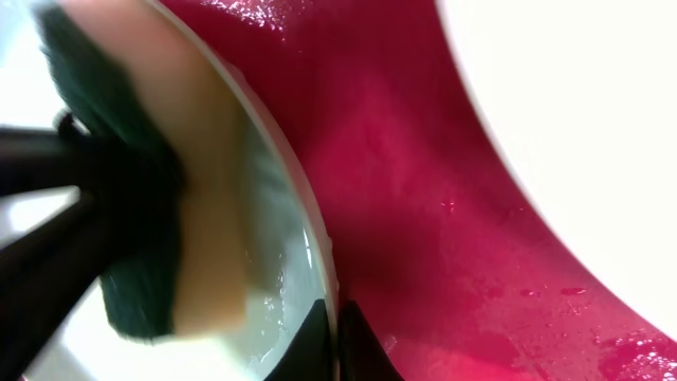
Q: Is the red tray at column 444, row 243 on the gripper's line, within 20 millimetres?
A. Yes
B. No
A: B.
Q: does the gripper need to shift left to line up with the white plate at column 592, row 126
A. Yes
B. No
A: B.
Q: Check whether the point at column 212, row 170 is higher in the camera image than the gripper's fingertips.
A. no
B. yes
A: B.
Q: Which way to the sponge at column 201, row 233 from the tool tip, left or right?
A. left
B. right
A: A.
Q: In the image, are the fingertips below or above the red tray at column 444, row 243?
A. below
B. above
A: A.
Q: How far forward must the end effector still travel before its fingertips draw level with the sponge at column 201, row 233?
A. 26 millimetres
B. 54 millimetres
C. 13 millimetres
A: C.
